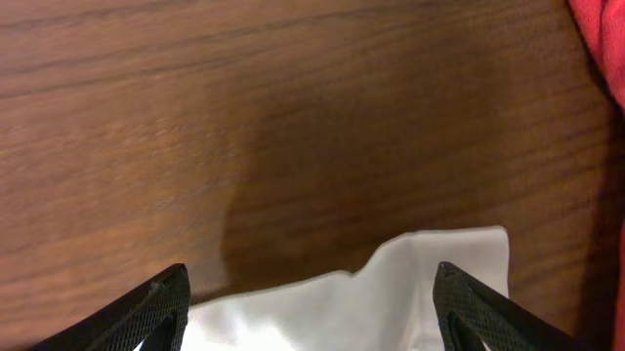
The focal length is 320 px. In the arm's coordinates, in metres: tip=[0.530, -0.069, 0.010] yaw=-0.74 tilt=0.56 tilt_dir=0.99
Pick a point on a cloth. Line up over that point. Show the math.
Cloth: at (365, 311)
Going straight down, the gripper lands at: (314, 278)
Error right in the picture ≈ 0.018 m
Error up in the picture ≈ -0.011 m
Picture right, in the arm's axes = (cos(yaw), sin(yaw)) = (cos(-0.74), sin(-0.74)) = (0.738, -0.674)
Picture up, in the arm's axes = (-sin(yaw), cos(yaw)) = (0.674, 0.738)
Move = error right × picture right + error up × picture up = 0.018 × (0.738, -0.674) + (-0.011) × (0.674, 0.738) = (0.006, -0.020) m
Goal = tip + move = (0.530, -0.069) + (0.006, -0.020) = (0.536, -0.089) m
Distance to move = √(0.006² + (-0.020)²) = 0.021 m
Lined up before the move (within 0.02 m)? 0.021 ≥ 0.02, so no
